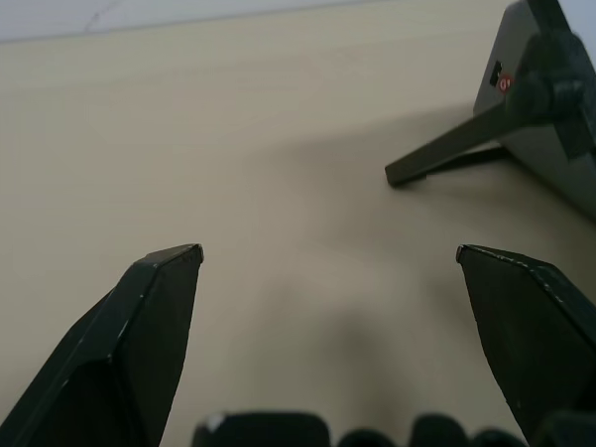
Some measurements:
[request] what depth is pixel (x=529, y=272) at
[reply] Along the camera's viewing axis, pixel (x=529, y=272) is 74 mm out.
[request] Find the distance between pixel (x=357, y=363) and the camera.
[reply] Pixel (x=357, y=363) is at a depth of 129 mm.
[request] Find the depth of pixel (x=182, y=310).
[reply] Pixel (x=182, y=310) is at a depth of 85 mm.
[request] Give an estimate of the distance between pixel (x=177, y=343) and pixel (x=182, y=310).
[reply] The 3D distance between pixel (x=177, y=343) and pixel (x=182, y=310) comes to 7 mm.
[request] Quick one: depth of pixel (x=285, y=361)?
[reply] Pixel (x=285, y=361) appears at a camera distance of 129 mm.
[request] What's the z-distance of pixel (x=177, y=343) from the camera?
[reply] Seen from the camera, pixel (x=177, y=343) lies at a depth of 81 mm.
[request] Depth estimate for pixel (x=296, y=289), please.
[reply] Seen from the camera, pixel (x=296, y=289) lies at a depth of 151 mm.
